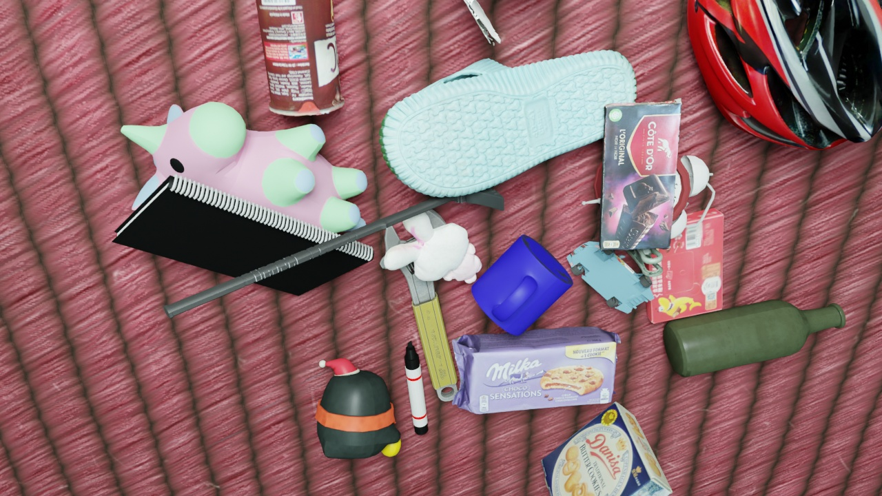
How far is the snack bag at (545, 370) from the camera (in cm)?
78.4
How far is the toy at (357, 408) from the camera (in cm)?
77.3
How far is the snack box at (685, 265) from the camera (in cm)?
75.5
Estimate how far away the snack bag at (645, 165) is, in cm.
64.4
